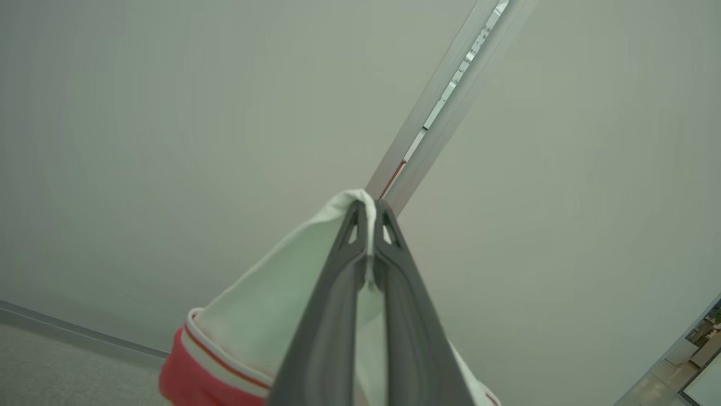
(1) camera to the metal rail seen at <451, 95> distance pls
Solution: 43.0 centimeters.
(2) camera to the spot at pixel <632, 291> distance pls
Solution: 60.5 centimeters.
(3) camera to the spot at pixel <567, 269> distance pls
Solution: 55.9 centimeters.
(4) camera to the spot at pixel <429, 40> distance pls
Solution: 40.0 centimeters.
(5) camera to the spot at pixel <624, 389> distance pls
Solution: 71.1 centimeters.
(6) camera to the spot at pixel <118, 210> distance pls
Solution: 41.8 centimeters.
